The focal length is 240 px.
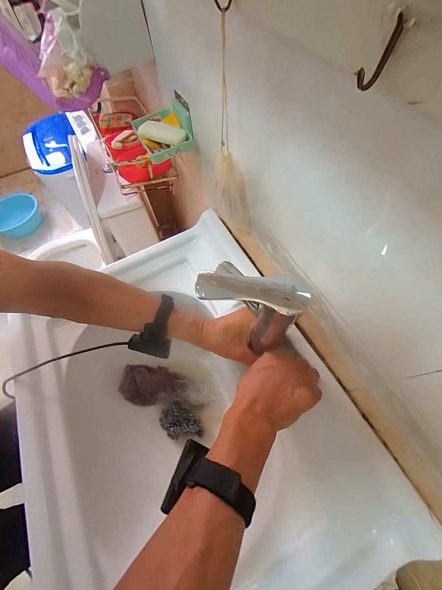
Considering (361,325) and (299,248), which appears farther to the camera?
(299,248)

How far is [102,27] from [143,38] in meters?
0.07

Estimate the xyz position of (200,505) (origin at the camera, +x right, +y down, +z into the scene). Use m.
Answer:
(-0.018, 0.183, 0.220)

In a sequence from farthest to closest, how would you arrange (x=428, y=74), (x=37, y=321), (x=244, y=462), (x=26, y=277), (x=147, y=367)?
(x=147, y=367)
(x=37, y=321)
(x=26, y=277)
(x=244, y=462)
(x=428, y=74)

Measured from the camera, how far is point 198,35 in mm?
409

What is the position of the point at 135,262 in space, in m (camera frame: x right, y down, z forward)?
(-0.193, -0.074, 0.538)

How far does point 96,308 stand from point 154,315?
0.272 feet

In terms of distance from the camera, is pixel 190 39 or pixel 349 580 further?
pixel 190 39

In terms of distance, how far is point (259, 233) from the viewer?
15.35 inches

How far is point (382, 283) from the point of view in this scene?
210mm

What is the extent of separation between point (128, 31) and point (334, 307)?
2.028ft

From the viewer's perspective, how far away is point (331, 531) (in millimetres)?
335

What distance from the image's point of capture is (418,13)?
0.340 ft

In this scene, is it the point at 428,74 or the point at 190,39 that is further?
the point at 190,39

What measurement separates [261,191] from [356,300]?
185mm

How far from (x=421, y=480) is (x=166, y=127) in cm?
64.3

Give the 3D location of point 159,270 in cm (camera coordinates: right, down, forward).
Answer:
(-14.0, -5.7, 54.8)

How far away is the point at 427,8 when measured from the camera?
10.1cm

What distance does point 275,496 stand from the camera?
37.8 cm

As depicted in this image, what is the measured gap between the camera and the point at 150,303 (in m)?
0.38

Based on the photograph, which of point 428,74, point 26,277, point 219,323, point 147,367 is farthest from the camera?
point 147,367

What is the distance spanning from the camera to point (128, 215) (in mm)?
689

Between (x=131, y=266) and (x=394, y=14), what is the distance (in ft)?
1.69
